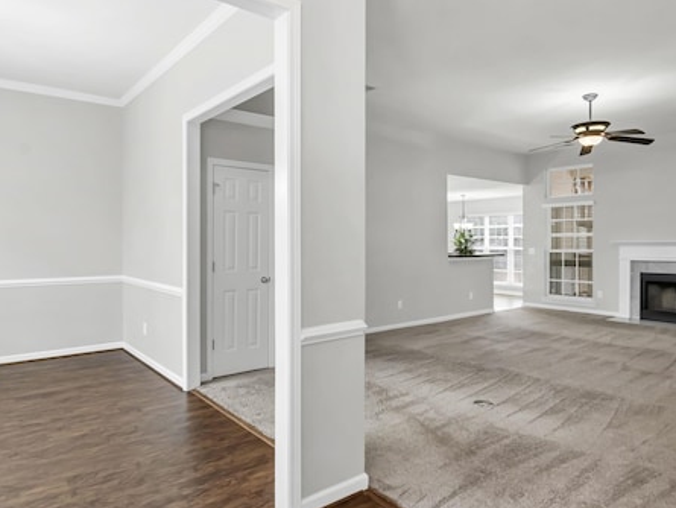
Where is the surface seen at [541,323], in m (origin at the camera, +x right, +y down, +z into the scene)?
(3.36, 1.14, 7.37)

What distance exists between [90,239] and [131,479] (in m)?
3.61

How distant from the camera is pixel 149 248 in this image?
4.76 m

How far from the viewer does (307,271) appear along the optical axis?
221 cm

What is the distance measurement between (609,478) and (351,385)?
1.57 meters

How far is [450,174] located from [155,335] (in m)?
5.44

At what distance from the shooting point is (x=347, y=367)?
238cm

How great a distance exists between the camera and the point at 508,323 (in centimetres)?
741

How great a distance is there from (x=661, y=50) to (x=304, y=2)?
12.2 ft

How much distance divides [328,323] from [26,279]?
4.35 meters

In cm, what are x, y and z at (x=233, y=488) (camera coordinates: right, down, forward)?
(-58, 129, 248)

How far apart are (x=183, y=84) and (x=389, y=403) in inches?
131

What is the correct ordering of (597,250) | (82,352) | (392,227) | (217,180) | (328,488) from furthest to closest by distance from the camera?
1. (597,250)
2. (392,227)
3. (82,352)
4. (217,180)
5. (328,488)

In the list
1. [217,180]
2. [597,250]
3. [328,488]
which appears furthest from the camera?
[597,250]

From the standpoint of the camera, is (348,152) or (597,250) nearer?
(348,152)

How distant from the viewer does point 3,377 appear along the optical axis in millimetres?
4406

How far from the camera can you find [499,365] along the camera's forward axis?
485cm

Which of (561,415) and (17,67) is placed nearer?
(561,415)

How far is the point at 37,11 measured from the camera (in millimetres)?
3330

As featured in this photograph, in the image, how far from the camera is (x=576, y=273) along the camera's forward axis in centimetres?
858

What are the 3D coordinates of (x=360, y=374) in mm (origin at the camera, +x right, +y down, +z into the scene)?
(125, 663, 2460)

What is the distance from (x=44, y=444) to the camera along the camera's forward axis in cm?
302

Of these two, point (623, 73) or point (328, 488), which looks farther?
point (623, 73)
